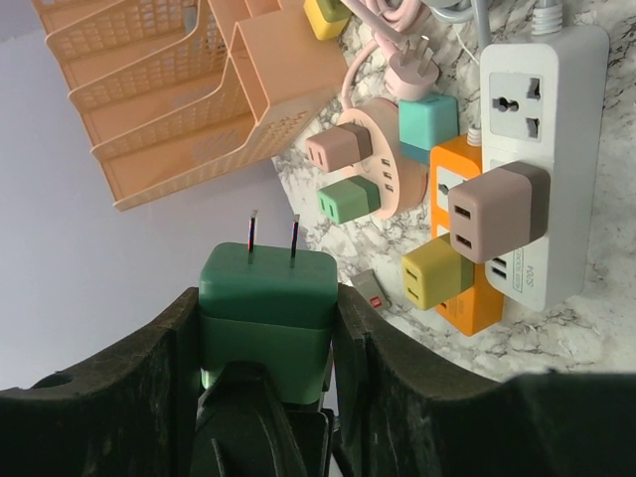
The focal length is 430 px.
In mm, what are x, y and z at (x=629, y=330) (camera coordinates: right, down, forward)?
(179, 53, 257)

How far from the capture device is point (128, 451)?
0.066 metres

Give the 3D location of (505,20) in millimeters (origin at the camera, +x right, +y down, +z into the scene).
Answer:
(106, -124, 250)

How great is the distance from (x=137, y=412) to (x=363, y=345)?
4.7cm

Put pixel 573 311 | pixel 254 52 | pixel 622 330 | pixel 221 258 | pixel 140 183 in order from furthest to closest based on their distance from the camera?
pixel 140 183 → pixel 254 52 → pixel 573 311 → pixel 622 330 → pixel 221 258

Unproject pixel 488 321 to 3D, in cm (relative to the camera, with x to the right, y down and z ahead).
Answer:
(13.6, 6.7, 35.3)

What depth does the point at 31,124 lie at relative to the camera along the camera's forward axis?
0.716 meters

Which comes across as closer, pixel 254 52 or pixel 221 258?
pixel 221 258

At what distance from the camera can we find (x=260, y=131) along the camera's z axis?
1.649 feet

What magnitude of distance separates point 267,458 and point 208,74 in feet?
2.179

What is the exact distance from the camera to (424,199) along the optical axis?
392 millimetres

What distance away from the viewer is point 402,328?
1.800 feet

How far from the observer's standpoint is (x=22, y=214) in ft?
2.307

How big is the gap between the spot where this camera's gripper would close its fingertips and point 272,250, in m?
0.018

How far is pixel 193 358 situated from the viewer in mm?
114

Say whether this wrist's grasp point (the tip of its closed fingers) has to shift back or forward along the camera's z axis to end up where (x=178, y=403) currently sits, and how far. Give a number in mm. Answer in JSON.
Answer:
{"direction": "back", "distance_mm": 52}

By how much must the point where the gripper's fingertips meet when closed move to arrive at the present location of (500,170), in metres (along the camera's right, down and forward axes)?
(0.113, -0.056, 0.087)

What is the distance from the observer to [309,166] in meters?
0.628

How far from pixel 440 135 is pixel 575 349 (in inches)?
6.77

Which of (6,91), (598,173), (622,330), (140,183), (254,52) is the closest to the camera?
(598,173)

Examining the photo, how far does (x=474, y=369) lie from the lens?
1.406ft

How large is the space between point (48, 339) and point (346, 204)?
2.013 ft

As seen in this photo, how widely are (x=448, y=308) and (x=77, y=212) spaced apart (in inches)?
25.63

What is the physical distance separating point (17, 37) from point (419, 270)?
2.694 ft

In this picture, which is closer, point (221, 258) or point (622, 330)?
point (221, 258)

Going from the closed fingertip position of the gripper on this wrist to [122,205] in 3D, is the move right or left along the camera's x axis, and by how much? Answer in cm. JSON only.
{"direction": "left", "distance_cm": 26.6}

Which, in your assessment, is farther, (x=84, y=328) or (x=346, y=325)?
(x=84, y=328)
